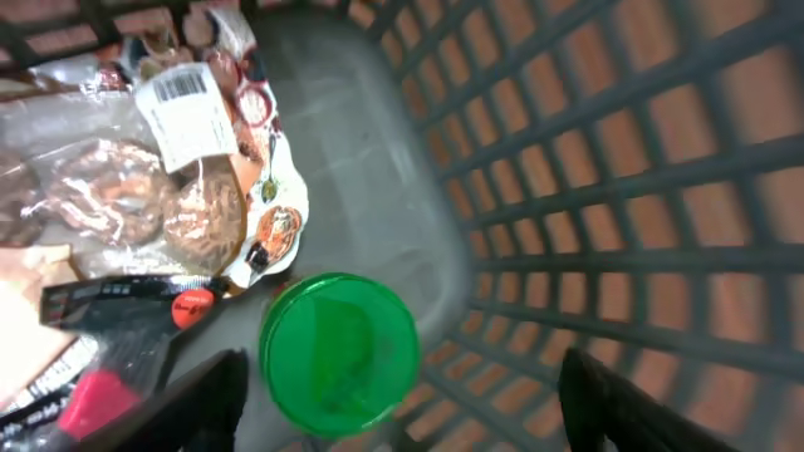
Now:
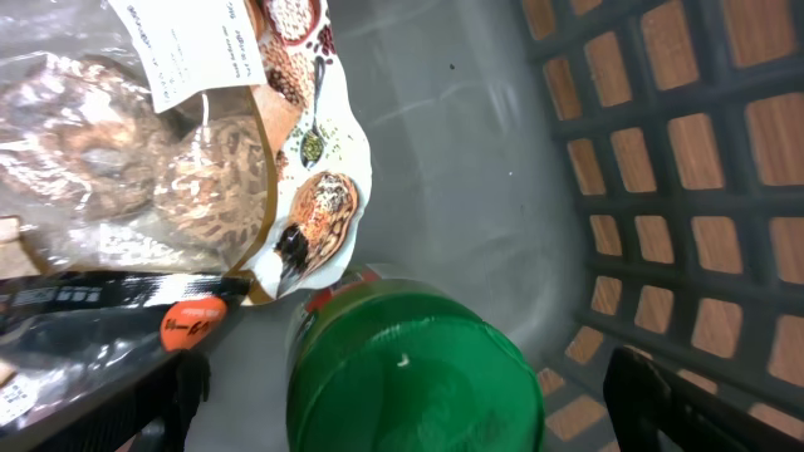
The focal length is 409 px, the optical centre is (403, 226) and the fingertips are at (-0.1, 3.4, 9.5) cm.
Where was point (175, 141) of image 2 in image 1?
[177, 190]
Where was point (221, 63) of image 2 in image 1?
[209, 140]
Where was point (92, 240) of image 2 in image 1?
[120, 257]
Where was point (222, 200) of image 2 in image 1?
[211, 225]
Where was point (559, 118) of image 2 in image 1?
[438, 168]
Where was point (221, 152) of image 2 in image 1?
[211, 194]
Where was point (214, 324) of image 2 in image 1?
[205, 309]
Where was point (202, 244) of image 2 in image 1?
[197, 256]
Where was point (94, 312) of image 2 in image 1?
[127, 299]
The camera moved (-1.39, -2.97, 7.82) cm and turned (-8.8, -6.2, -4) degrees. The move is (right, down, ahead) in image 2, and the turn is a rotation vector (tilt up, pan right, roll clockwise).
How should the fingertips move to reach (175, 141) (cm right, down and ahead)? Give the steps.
Match in image 1: (177, 190)
Lens distortion: small
Without the rotation = (177, 190) rotated by (8.8, 6.2, 4) degrees = (232, 115)
Shift in x = 232 - 175 = 57 px
Pixels from centre = 232 - 403 = -171 px
Depth = (focal length × move right - pixels from centre × move ahead) / shift = (409 × (-1.39) - (-171) × 7.82) / 57 = (-568.51 - (-1337.22)) / 57 = 768.71 / 57 = 13.5 cm
Right of the camera = (x - centre x) × depth / focal length = (175 - 403) × 13.5 / 409 = -7.5 cm
Down from the camera = (y - centre y) × depth / focal length = (141 - 226) × 13.5 / 409 = -2.8 cm
From the fingertips = (right, down, depth) - fingertips = (-7.5, -2.8, 13.5) - (-0.1, 3.4, 9.5) = (-7.4, -6.2, 4.0) cm
Between the fingers? no
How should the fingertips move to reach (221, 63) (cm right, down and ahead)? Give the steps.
Match in image 1: (209, 140)
Lens distortion: small
Without the rotation = (209, 140) rotated by (8.8, 6.2, 4) degrees = (262, 65)
Shift in x = 262 - 221 = 41 px
Pixels from centre = 262 - 403 = -141 px
Depth = (focal length × move right - pixels from centre × move ahead) / shift = (409 × (-1.39) - (-141) × 7.82) / 41 = (-568.51 - (-1102.62)) / 41 = 534.11 / 41 = 13.0 cm
Right of the camera = (x - centre x) × depth / focal length = (221 - 403) × 13.0 / 409 = -5.8 cm
Down from the camera = (y - centre y) × depth / focal length = (63 - 226) × 13.0 / 409 = -5.2 cm
From the fingertips = (right, down, depth) - fingertips = (-5.8, -5.2, 13.0) - (-0.1, 3.4, 9.5) = (-5.7, -8.6, 3.5) cm
Between the fingers? no
